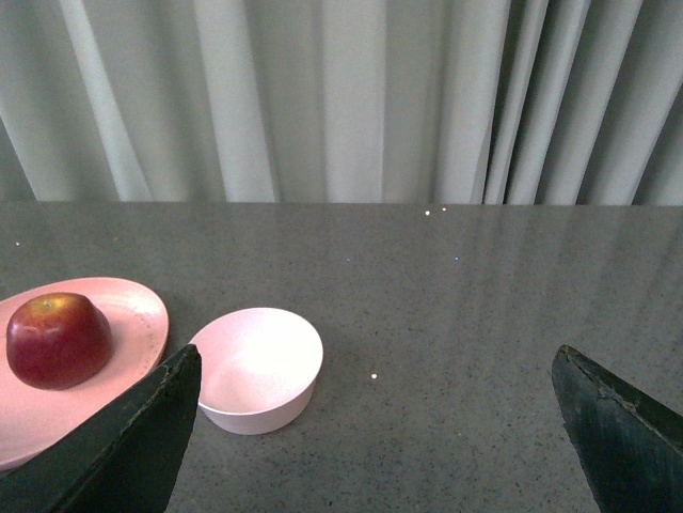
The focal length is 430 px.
> Which way should you move, and how far in each direction, so you point directly at the plate at pixel <36, 417>?
left 10.7 inches; down 9.0 inches
> How far to go forward till I'm level with the apple at pixel <58, 331>?
about 8.4 inches
> How far in front of the tool tip does the plate at pixel <36, 417> sit along the gripper's axis, ignoring sideways offset?
about 6.7 inches
> How far ahead along the tool axis is the bowl at pixel <261, 353> from the TCP?
about 9.9 inches
